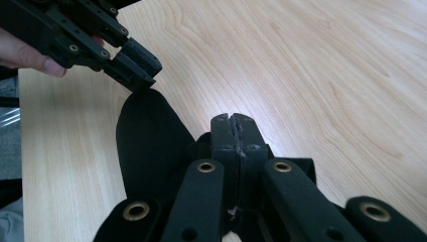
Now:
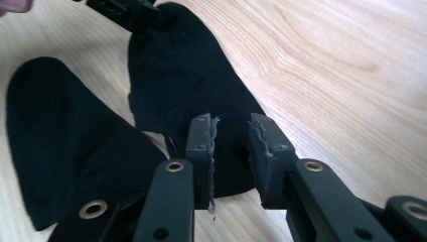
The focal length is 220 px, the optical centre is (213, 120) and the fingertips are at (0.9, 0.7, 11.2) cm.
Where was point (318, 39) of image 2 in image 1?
[359, 120]
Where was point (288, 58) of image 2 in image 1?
[332, 130]
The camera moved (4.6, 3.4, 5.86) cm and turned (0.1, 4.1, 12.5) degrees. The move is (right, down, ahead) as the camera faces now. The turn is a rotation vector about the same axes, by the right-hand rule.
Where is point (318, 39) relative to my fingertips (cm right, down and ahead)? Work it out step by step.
Same point in image 1: (359, 120)
Lens distortion: small
Corrected for the turn = (359, 120) rotated by (-0.1, -4.1, -12.5) degrees = (334, 92)
Shift in y = 92 − 39 = 53 px
Pixels from centre = 92 − 120 = -28 px
Depth = (focal length × move down − pixels from centre × move ahead) / shift = (220 × 3.4 − (-28) × 5.86) / 53 = (748 − (-164.08)) / 53 = 912.08 / 53 = 17.2 cm
Right of the camera = (x − centre x) × depth / focal length = (318 − 213) × 17.2 / 220 = 8.2 cm
Down from the camera = (y − centre y) × depth / focal length = (39 − 120) × 17.2 / 220 = -6.3 cm
From the fingertips = (right, down, depth) − fingertips = (8.2, -6.3, 17.2) − (0.9, 0.7, 11.2) = (7.3, -7.0, 6.0) cm
Would closing now pinch that exact spot? no
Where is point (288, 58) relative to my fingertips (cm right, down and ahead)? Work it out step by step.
Same point in image 1: (332, 130)
Lens distortion: small
Corrected for the turn = (332, 130) rotated by (-0.1, -4.1, -12.5) degrees = (312, 107)
Shift in y = 107 − 58 = 49 px
Pixels from centre = 107 − 120 = -13 px
Depth = (focal length × move down − pixels from centre × move ahead) / shift = (220 × 3.4 − (-13) × 5.86) / 49 = (748 − (-76.18)) / 49 = 824.18 / 49 = 16.8 cm
Right of the camera = (x − centre x) × depth / focal length = (288 − 213) × 16.8 / 220 = 5.7 cm
Down from the camera = (y − centre y) × depth / focal length = (58 − 120) × 16.8 / 220 = -4.7 cm
From the fingertips = (right, down, depth) − fingertips = (5.7, -4.7, 16.8) − (0.9, 0.7, 11.2) = (4.8, -5.4, 5.6) cm
Would closing now pinch that exact spot? no
